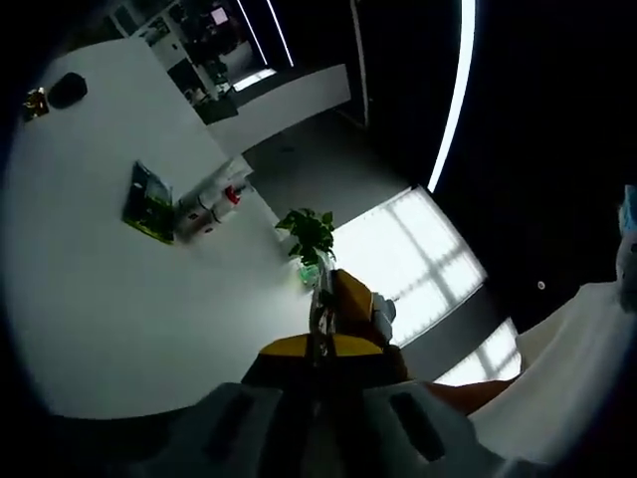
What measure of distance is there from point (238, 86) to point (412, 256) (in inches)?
227.20

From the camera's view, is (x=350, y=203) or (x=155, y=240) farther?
(x=350, y=203)

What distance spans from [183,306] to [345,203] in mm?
2759

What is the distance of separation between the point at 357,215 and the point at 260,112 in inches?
77.79

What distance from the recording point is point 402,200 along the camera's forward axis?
9.361 ft

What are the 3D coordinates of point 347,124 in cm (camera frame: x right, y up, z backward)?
(48.6, 215.6, -351.9)

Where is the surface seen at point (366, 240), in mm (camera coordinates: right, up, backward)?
(588, -8, -2726)

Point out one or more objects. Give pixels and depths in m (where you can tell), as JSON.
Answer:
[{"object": "leafy green plant", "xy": [310, 234], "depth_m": 1.218}, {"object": "smooth white tabletop", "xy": [90, 289]}]

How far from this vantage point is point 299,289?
113.7 centimetres

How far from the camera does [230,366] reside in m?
0.281

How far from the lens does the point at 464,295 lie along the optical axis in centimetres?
218.5

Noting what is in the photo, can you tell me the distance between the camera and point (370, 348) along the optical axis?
8.7 centimetres

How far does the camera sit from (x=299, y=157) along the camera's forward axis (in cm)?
331.7

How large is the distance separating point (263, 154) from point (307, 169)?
3.091 ft

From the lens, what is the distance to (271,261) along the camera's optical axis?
3.024 ft

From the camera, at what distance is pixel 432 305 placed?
88.22 inches

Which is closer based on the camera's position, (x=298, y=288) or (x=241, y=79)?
(x=298, y=288)

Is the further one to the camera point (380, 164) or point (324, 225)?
point (380, 164)
